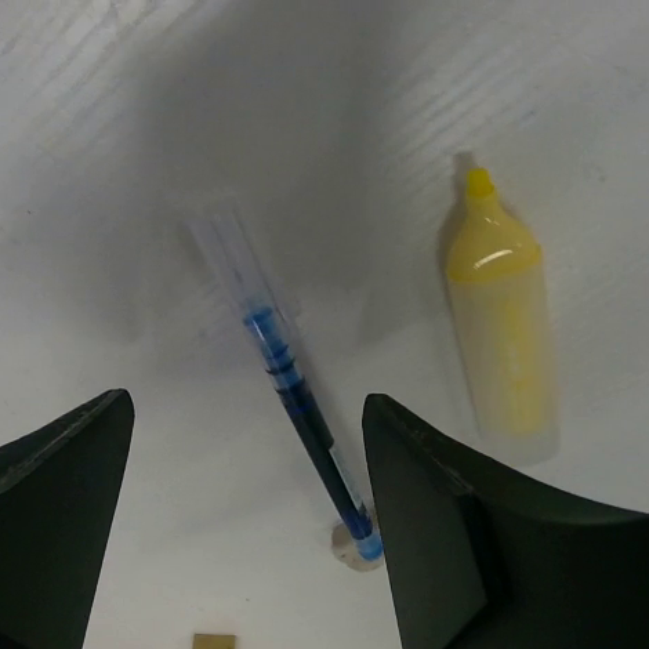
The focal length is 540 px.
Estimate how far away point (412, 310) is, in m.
0.156
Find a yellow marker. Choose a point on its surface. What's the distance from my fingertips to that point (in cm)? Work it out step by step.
Where the fingertips would meet: at (248, 401), depth ≈ 14.9 cm
Yellow marker: at (496, 256), depth ≈ 13.9 cm
Forward = object depth - fingertip depth = 13.9 - 14.9 = -1.0 cm
Right of the fingertips ≈ 6.5 cm
Down from the fingertips ≈ -3.9 cm
Straight-line distance = sqrt(forward^2 + right^2 + down^2) = sqrt((-1.0)^2 + 6.5^2 + (-3.9)^2) = 7.6 cm
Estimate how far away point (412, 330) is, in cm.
16.1
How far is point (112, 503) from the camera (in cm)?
13.2
